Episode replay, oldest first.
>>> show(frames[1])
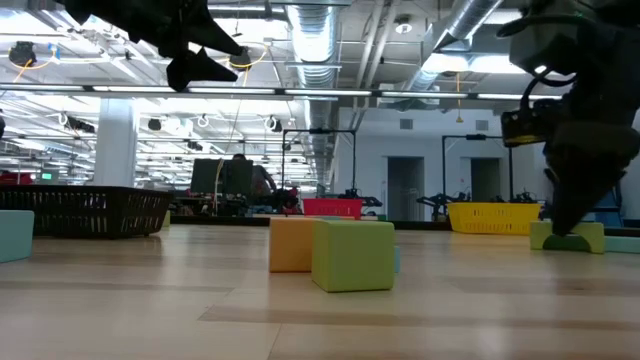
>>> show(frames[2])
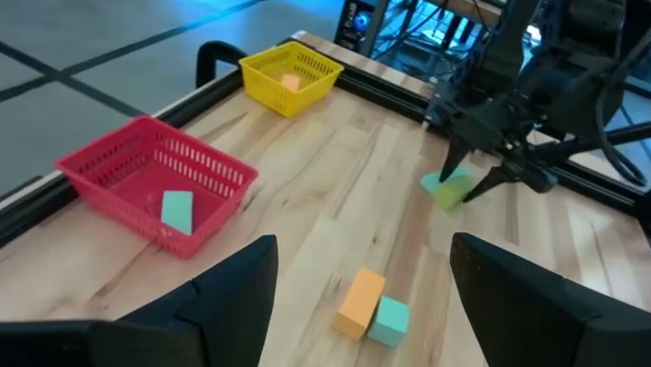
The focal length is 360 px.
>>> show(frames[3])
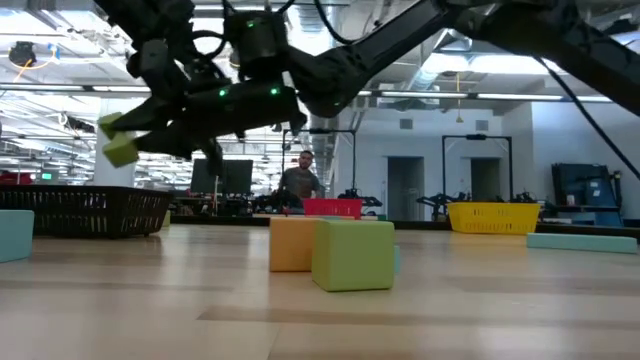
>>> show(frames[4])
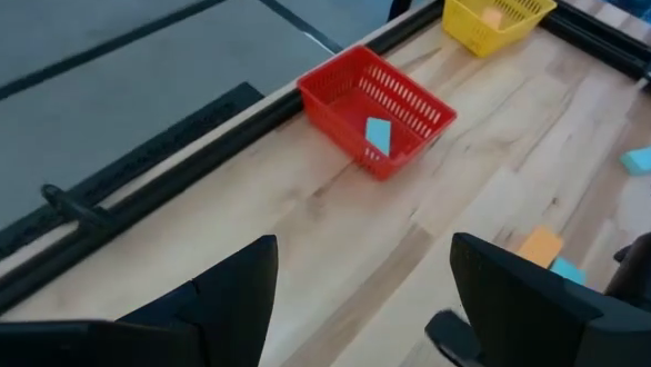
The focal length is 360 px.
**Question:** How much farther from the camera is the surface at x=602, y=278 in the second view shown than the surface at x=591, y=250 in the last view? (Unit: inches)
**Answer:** 3.8 inches

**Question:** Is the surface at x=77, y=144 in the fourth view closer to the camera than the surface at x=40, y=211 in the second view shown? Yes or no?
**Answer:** no

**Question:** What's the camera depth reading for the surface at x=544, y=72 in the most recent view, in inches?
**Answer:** 21.8 inches

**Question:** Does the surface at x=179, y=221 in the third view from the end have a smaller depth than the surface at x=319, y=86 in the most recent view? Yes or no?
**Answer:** yes

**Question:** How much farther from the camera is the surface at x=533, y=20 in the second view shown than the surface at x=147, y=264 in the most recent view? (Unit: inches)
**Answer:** 8.1 inches

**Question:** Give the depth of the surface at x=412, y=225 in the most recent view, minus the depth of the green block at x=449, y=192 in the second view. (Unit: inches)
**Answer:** -4.5 inches

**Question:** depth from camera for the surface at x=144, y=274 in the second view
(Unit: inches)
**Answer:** 13.1 inches

